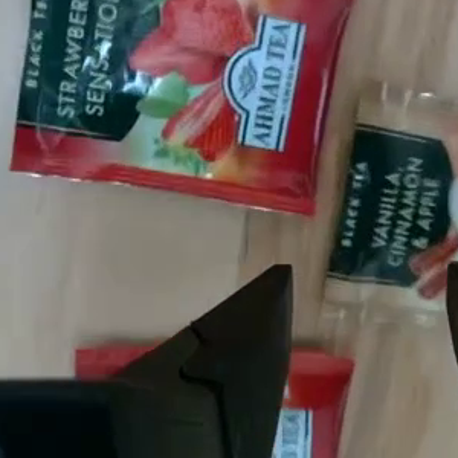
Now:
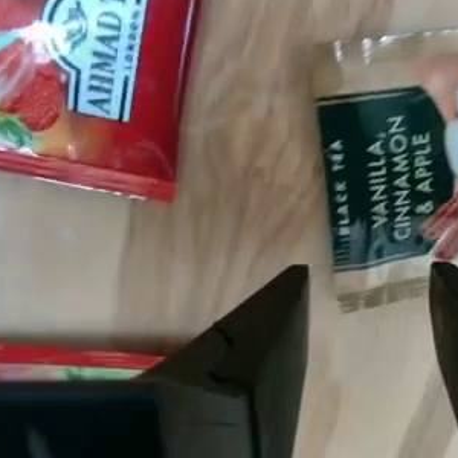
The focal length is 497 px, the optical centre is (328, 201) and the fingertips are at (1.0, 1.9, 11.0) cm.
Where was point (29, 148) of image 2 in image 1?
[205, 176]
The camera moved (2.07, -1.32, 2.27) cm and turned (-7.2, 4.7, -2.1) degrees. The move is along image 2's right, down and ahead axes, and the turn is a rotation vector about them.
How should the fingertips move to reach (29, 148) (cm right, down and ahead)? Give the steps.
Match in image 1: (205, 176)
Lens distortion: small
Corrected for the turn = (205, 176) rotated by (7.2, -4.7, 2.1) degrees = (161, 106)
Parallax in x = 161 - 29 = 132 px
Pixels from centre = 161 - 328 = -167 px
Depth = (focal length * move right - pixels from centre * move ahead) / parallax = (497 * 2.07 - (-167) * 2.27) / 132 = (1028.79 - (-379.09)) / 132 = 1407.88 / 132 = 10.7 cm
Right of the camera = (x - centre x) * depth / focal length = (29 - 328) * 10.7 / 497 = -6.4 cm
Down from the camera = (y - centre y) * depth / focal length = (148 - 201) * 10.7 / 497 = -1.1 cm
From the fingertips = (right, down, depth) - fingertips = (-6.4, -1.1, 10.7) - (1.0, 1.9, 11.0) = (-7.4, -3.0, -0.3) cm
Between the fingers? no
